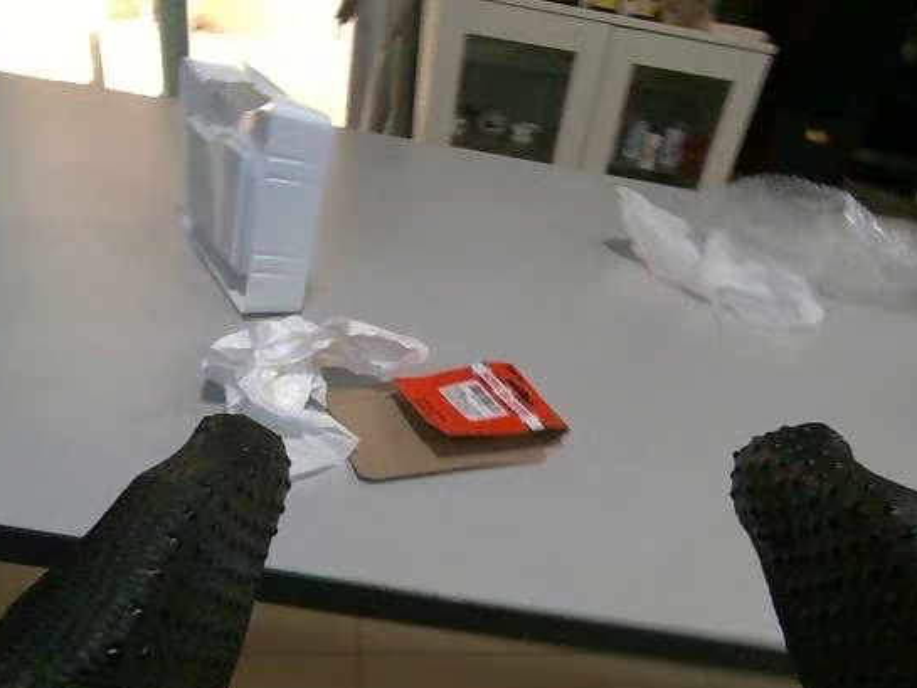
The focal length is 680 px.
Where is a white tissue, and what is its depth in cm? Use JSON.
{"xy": [763, 293], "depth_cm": 47.2}
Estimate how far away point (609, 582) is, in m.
0.225
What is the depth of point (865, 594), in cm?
7.2
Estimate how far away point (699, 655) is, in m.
0.213
